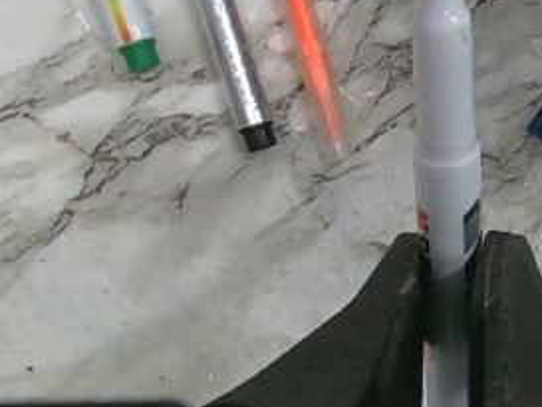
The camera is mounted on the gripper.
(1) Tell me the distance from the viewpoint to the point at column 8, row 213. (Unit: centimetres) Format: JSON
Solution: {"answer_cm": 26.0}
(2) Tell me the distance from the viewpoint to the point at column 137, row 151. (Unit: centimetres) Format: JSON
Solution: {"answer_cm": 26.5}
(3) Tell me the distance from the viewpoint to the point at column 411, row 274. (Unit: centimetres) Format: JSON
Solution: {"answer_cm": 12.1}
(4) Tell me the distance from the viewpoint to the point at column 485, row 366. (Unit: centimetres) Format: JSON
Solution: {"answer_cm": 8.7}
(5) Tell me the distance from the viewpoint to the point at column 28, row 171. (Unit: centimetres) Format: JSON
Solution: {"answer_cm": 26.0}
